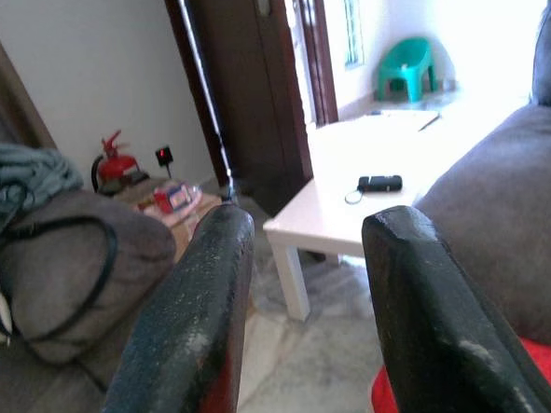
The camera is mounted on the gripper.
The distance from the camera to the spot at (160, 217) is 38 in.
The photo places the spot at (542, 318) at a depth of 16 in.
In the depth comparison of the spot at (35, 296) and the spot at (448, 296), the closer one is the spot at (448, 296).
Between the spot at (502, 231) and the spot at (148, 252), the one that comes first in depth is the spot at (502, 231).
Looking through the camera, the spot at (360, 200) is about 39 in away.
